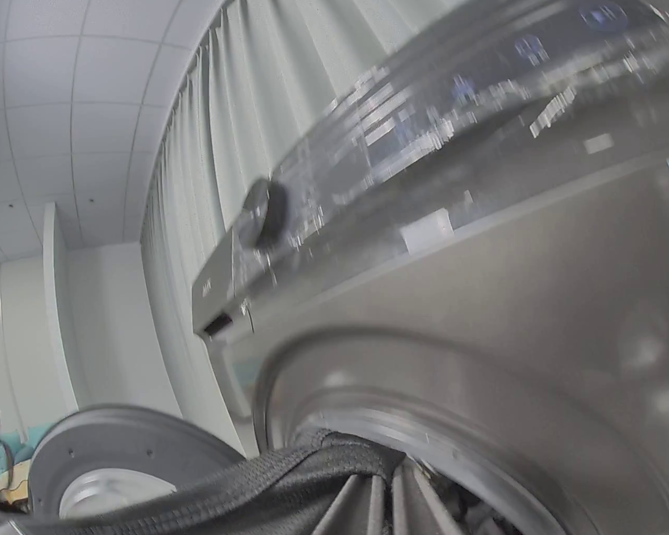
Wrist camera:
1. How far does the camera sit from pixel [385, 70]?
5.7 inches
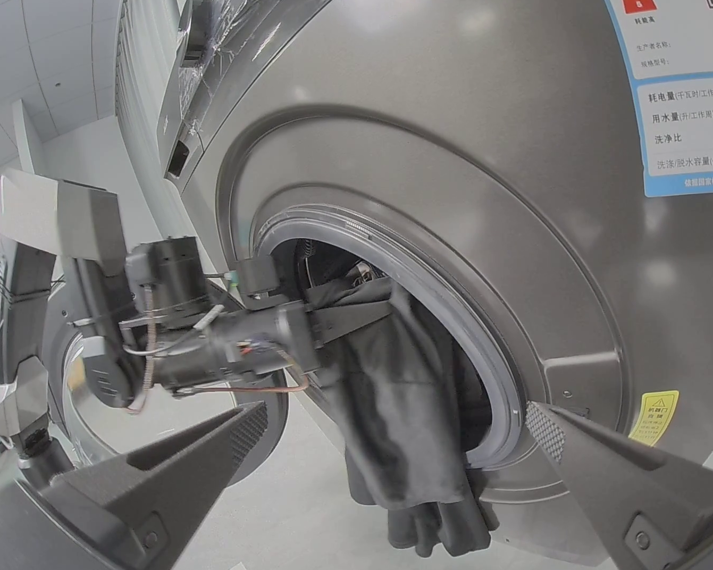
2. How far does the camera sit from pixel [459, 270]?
5.4 inches
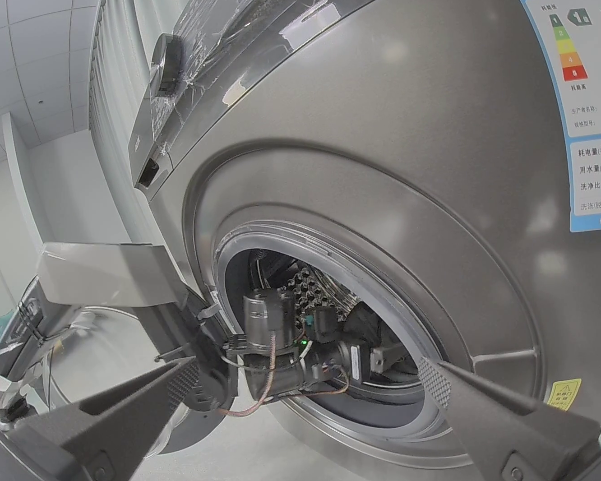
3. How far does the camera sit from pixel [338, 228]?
5.9 inches
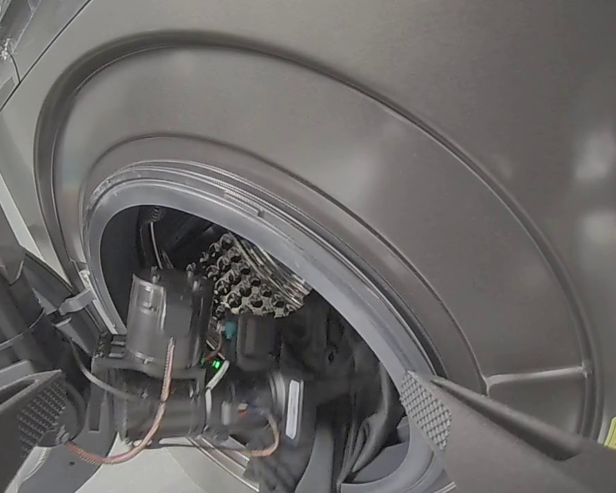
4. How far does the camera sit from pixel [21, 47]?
6.2 inches
